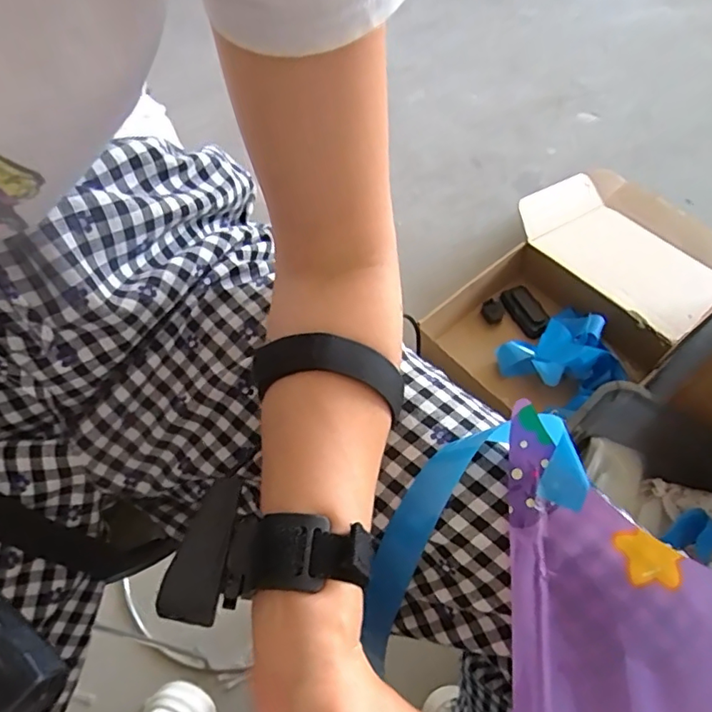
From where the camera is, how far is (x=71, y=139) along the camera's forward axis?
0.211 m

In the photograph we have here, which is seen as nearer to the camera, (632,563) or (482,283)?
(632,563)

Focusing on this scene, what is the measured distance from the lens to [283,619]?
232mm

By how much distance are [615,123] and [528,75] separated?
28.9cm

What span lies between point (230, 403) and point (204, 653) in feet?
1.827

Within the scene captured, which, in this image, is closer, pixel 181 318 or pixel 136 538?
pixel 181 318

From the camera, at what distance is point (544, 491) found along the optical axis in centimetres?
27.7

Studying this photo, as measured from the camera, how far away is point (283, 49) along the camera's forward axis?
0.216m

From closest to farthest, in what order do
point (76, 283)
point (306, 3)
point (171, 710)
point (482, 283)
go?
point (306, 3), point (76, 283), point (171, 710), point (482, 283)

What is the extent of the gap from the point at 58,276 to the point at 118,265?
41 mm

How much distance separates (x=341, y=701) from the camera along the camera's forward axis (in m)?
0.213

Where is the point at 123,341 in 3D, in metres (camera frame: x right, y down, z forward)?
(-0.136, -0.006, 0.332)

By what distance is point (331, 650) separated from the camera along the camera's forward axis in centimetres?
22.0

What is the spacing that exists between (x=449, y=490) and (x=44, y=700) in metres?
0.212

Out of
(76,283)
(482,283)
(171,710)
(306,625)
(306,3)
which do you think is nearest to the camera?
(306,3)

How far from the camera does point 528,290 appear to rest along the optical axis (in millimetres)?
994

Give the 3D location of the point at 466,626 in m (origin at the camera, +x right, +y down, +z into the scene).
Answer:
(0.061, 0.151, 0.286)

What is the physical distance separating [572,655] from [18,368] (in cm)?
32.8

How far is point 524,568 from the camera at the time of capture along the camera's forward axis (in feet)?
0.860

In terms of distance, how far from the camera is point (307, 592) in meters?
0.232

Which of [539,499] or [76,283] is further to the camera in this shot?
[76,283]

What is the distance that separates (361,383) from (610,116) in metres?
1.254

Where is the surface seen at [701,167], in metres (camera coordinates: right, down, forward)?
(0.697, -0.371, 1.146)
